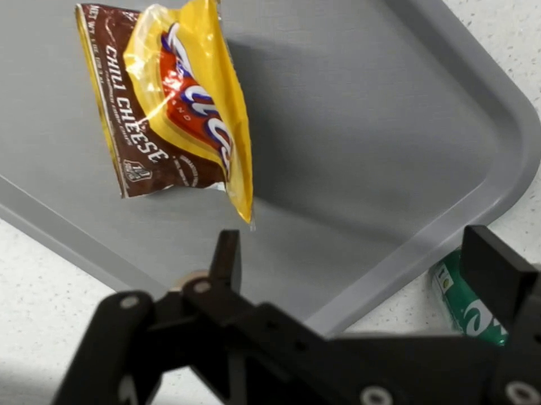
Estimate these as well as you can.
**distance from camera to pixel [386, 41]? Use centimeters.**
approx. 24.9 centimeters

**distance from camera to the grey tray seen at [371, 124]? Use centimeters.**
approx. 27.4 centimeters

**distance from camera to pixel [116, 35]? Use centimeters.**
approx. 23.1 centimeters

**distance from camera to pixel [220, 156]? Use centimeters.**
approx. 25.7 centimeters

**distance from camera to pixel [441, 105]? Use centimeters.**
approx. 26.5 centimeters

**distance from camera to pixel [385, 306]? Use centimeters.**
approx. 35.1 centimeters

